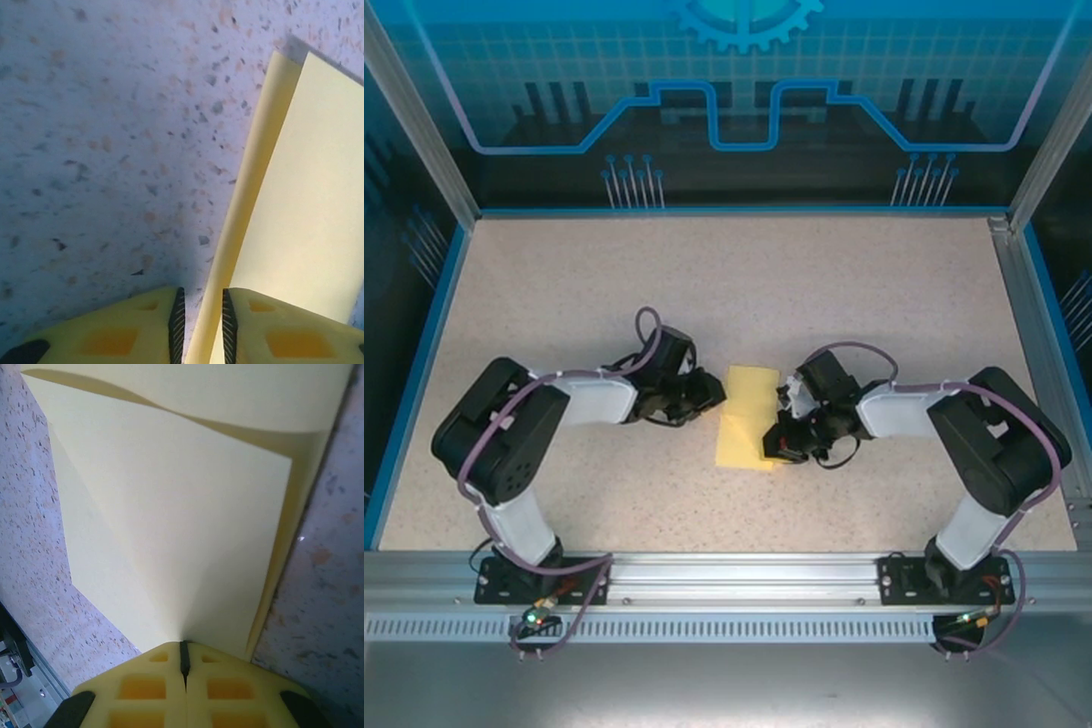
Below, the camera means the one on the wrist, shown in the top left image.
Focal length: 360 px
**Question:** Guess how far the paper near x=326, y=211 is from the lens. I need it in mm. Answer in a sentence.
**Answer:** The distance from the camera to the paper near x=326, y=211 is 129 millimeters.

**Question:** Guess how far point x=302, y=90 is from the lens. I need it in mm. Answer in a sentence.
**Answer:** The distance from the camera to point x=302, y=90 is 105 millimeters.

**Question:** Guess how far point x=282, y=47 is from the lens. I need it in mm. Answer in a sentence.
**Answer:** The distance from the camera to point x=282, y=47 is 95 millimeters.

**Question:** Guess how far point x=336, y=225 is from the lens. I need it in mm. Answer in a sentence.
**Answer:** The distance from the camera to point x=336, y=225 is 135 millimeters.

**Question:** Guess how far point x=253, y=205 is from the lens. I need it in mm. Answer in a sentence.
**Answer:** The distance from the camera to point x=253, y=205 is 104 millimeters.

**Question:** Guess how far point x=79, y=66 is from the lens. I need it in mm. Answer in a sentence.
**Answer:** The distance from the camera to point x=79, y=66 is 66 millimeters.

